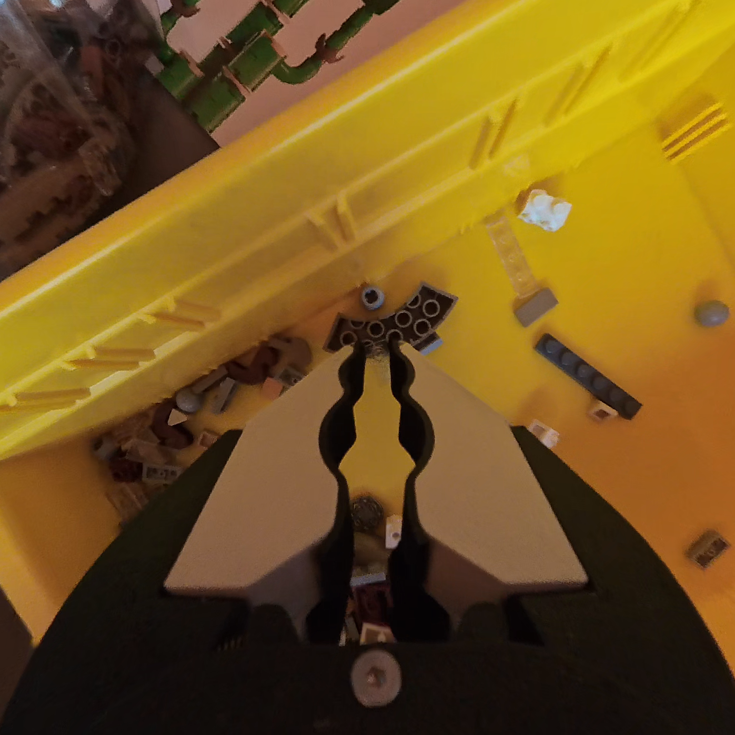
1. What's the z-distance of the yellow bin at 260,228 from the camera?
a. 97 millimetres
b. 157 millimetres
a. 97 millimetres
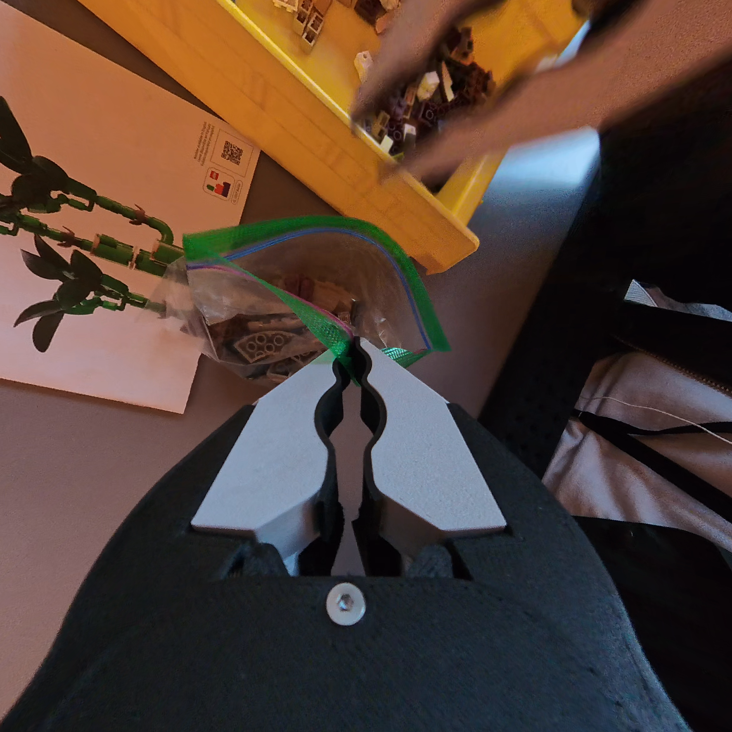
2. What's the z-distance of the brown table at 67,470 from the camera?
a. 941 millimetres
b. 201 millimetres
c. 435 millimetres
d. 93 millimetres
b. 201 millimetres
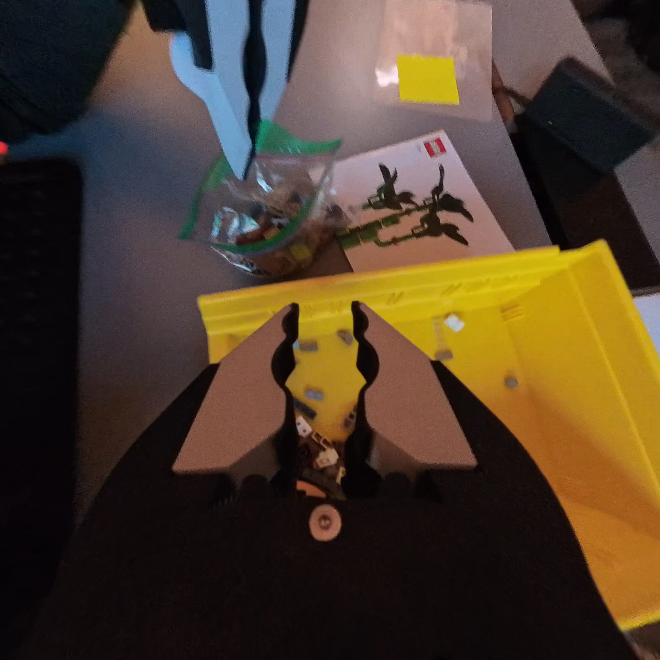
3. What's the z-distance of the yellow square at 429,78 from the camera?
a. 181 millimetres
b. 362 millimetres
b. 362 millimetres
